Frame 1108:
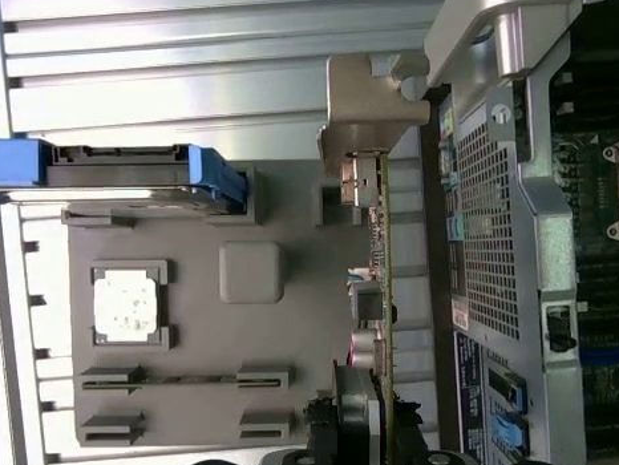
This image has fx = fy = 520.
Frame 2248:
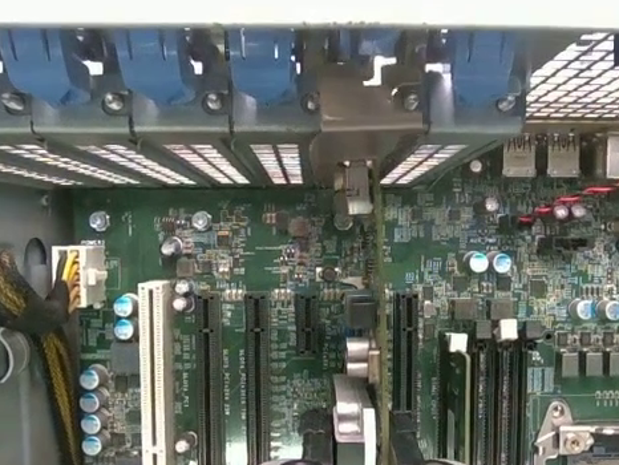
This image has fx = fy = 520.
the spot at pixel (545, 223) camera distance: 22 cm
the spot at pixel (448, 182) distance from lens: 22 cm
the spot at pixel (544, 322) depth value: 22 cm
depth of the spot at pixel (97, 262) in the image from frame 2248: 21 cm
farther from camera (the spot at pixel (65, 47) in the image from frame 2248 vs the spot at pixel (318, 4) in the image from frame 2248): the spot at pixel (65, 47) in the image from frame 2248
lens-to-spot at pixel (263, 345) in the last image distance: 22 cm
